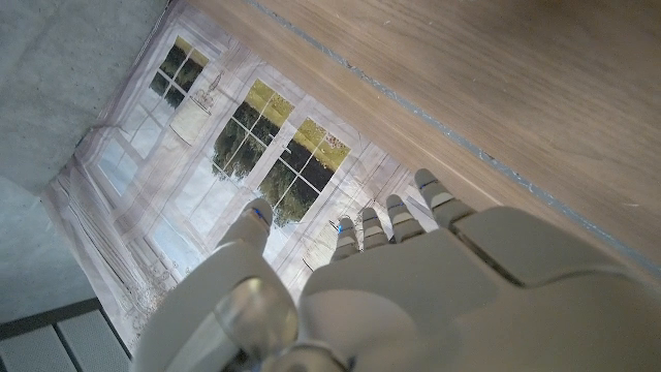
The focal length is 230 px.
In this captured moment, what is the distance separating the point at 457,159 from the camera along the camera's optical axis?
307mm

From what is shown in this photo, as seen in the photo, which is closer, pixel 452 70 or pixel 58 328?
pixel 452 70

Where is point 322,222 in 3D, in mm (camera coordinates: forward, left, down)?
(549, 6, 68)

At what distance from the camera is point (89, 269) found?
2.338 feet

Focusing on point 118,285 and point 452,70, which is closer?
point 452,70

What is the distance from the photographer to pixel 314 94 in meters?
0.564

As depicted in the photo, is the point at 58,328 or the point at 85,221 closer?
the point at 85,221

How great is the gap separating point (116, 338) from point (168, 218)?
118.3 centimetres

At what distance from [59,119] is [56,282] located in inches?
33.47

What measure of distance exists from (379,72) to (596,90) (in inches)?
7.18

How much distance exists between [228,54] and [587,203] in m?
0.813

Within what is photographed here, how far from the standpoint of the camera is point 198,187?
655 millimetres

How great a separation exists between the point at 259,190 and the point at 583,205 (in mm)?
566

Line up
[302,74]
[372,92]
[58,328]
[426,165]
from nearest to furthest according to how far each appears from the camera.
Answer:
[372,92] → [426,165] → [302,74] → [58,328]

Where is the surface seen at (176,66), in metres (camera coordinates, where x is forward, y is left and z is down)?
(0.744, 0.483, -0.373)

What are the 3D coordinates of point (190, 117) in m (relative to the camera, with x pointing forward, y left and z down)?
(0.695, 0.408, -0.208)

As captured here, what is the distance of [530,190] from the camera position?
24.4cm

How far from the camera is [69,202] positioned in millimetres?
803

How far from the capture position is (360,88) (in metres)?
0.338

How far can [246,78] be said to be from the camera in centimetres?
66.0

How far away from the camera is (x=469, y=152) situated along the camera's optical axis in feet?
0.880

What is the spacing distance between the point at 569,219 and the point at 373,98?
0.842 feet

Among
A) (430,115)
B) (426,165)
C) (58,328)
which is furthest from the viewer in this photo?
(58,328)
